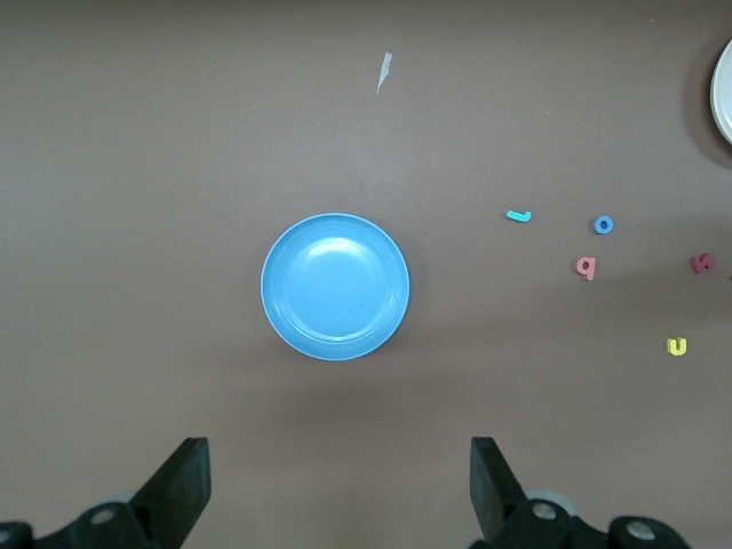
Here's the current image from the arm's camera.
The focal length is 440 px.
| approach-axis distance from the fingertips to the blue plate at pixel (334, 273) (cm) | 44.6 |
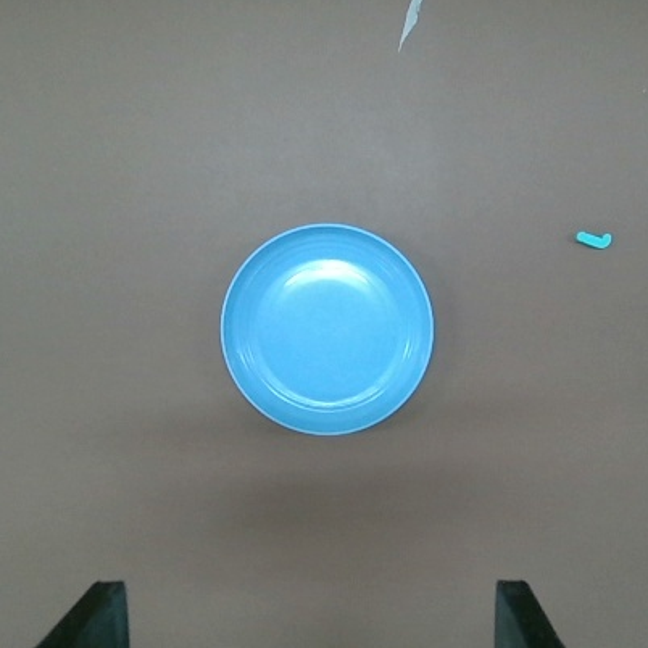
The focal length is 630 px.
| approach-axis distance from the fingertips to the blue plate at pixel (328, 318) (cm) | 44.0 |
